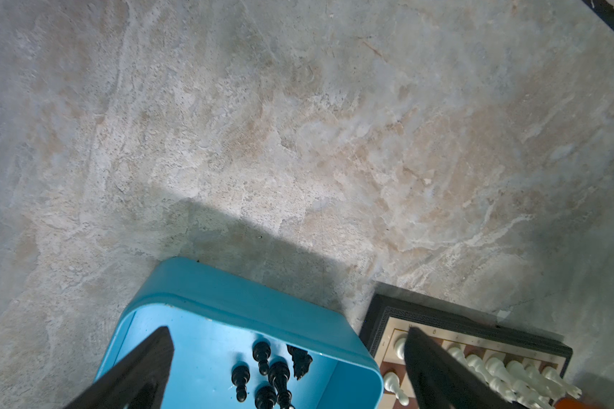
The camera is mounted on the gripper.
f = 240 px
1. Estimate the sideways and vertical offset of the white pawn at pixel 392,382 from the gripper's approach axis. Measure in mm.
right by 99 mm, down by 156 mm
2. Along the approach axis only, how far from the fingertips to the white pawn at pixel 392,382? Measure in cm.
6.8 cm
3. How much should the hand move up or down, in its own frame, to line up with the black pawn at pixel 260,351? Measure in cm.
down by 11.3 cm
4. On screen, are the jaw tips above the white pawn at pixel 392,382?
yes
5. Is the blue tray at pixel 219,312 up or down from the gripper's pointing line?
down
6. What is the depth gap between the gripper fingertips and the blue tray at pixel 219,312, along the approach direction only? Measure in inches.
1.6 in
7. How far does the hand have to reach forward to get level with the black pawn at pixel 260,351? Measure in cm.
7.0 cm
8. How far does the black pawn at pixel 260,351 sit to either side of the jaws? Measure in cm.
left by 2.2 cm
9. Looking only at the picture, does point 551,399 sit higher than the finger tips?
no
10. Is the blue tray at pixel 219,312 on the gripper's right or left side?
left
